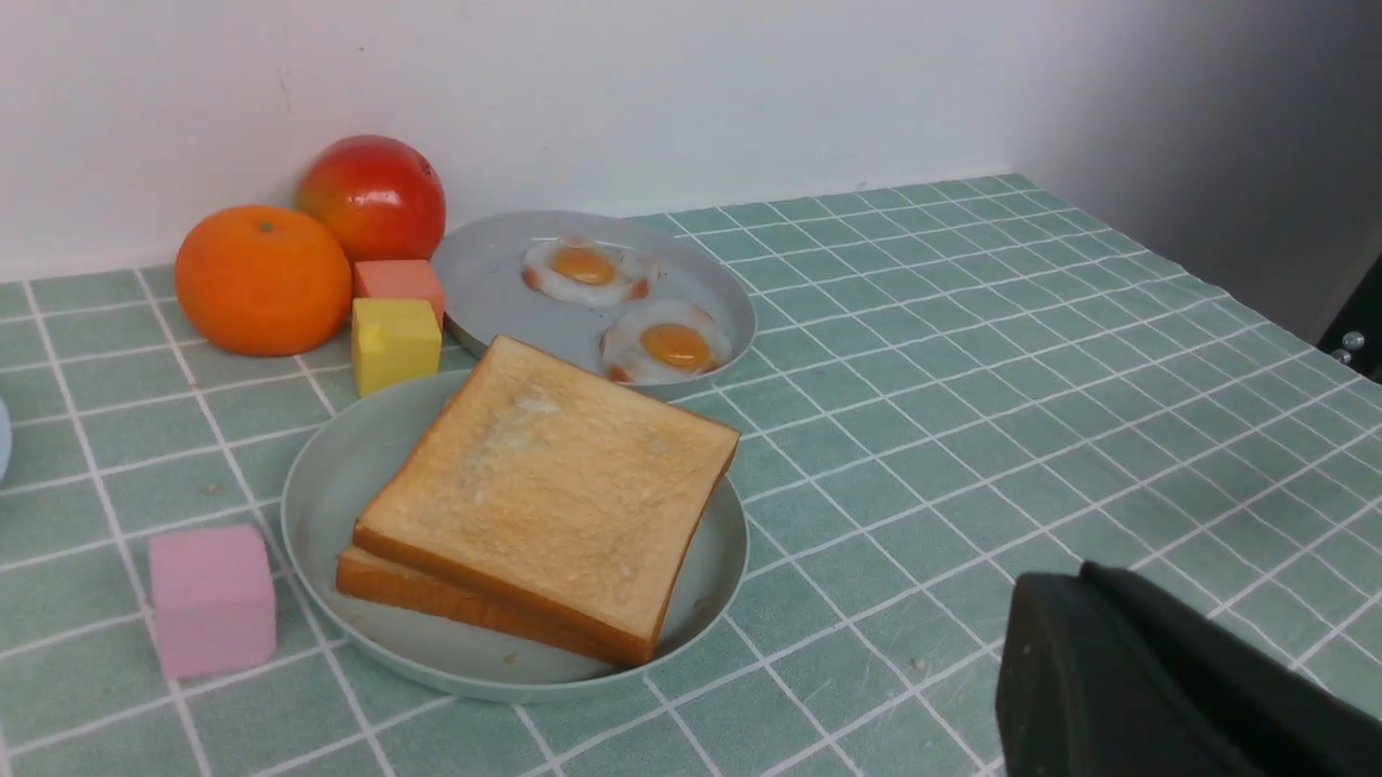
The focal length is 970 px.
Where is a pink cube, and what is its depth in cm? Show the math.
Position in the image: (208, 562)
Endpoints: (205, 529), (222, 671)
Size in the image = √((222 − 205)² + (671 − 529)²) = 143 px
Physical size ≈ 4.7 cm
Depth = focal length × physical size / size in the image = 970 × 4.7 / 143 = 31.9 cm
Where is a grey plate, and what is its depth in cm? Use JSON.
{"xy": [438, 651], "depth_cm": 34.6}
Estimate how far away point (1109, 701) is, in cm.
8.9
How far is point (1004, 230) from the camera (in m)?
0.83
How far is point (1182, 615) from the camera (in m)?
0.10
